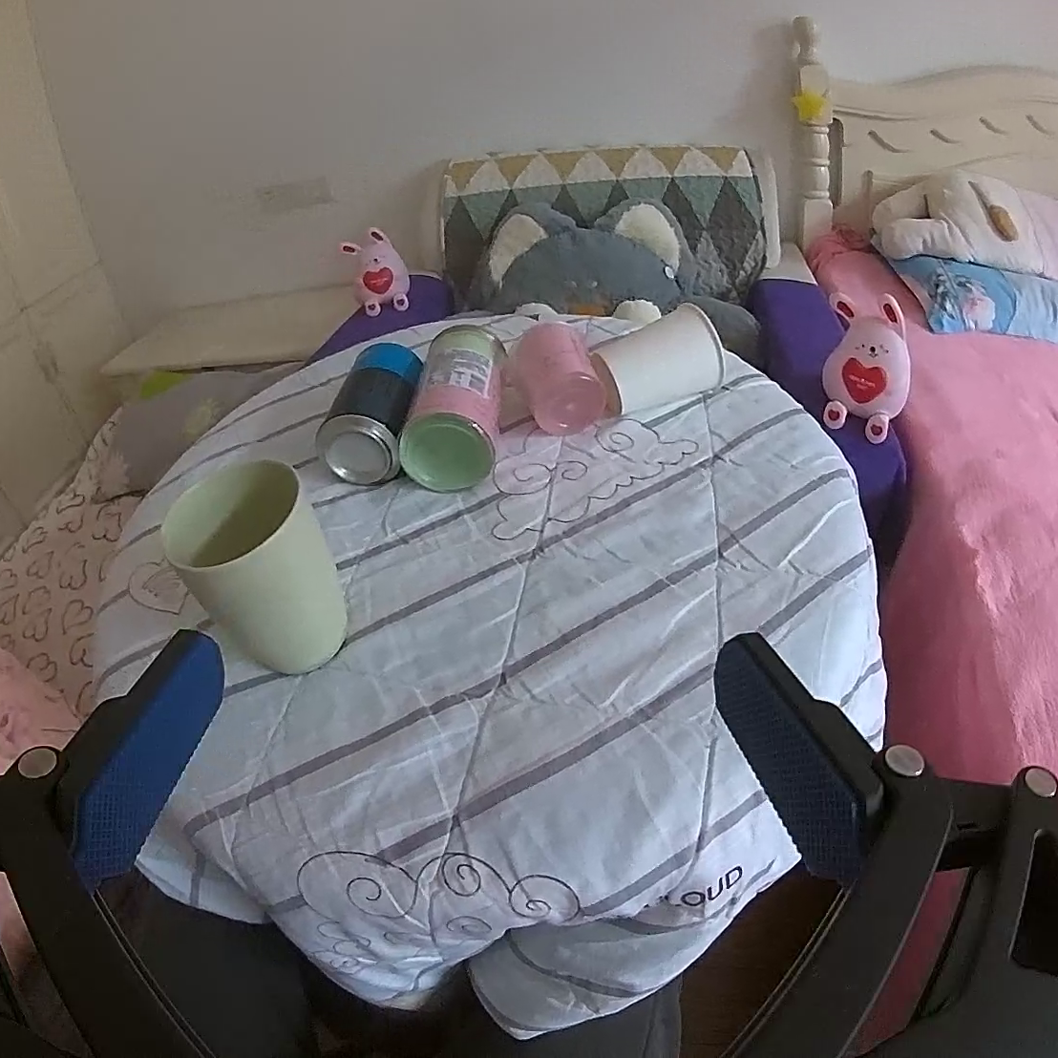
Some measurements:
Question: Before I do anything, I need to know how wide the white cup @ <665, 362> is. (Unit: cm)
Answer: 6.3 centimetres.

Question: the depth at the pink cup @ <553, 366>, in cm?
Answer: 42.1 centimetres.

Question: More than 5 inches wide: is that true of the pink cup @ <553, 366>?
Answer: No.

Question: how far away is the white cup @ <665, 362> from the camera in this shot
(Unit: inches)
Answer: 16.4 inches.

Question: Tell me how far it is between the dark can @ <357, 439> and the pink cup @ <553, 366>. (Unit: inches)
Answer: 5.9 inches.

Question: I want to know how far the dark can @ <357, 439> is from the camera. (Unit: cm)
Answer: 41.0 centimetres.

